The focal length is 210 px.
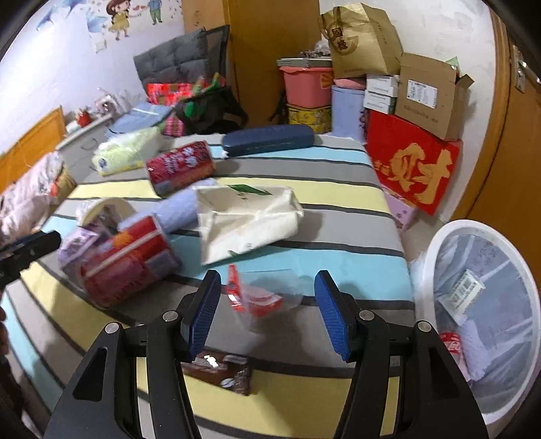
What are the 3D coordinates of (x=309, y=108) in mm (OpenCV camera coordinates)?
(202, -530, 835)

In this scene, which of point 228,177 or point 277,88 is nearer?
point 228,177

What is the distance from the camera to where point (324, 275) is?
0.107 meters

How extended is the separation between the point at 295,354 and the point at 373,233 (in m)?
0.126

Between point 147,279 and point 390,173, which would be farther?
point 390,173

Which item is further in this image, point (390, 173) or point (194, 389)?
point (390, 173)

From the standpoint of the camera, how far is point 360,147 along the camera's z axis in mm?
304

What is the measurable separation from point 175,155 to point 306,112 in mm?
818

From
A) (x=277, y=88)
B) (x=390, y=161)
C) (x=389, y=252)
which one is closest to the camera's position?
(x=389, y=252)

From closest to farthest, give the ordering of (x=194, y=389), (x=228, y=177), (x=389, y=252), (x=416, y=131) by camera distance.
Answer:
(x=194, y=389)
(x=389, y=252)
(x=228, y=177)
(x=416, y=131)

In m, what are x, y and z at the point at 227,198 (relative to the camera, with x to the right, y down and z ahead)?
(-0.032, -0.022, 0.173)

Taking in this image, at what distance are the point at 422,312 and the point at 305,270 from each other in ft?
0.332

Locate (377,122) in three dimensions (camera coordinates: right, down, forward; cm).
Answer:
(44.0, -39.5, 65.8)

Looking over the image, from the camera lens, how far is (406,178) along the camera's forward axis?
67.3 cm

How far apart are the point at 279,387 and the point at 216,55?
35.95 inches

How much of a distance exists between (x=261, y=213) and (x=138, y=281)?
0.365 feet

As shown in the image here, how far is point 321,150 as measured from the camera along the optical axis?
29.9 centimetres

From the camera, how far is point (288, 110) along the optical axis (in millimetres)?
939

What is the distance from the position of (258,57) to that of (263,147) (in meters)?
0.775

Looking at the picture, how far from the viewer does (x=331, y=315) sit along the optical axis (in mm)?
84

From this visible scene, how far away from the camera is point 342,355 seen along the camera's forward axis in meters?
0.065

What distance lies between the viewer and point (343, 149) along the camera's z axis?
0.300 m

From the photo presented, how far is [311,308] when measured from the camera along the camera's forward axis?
0.438 ft
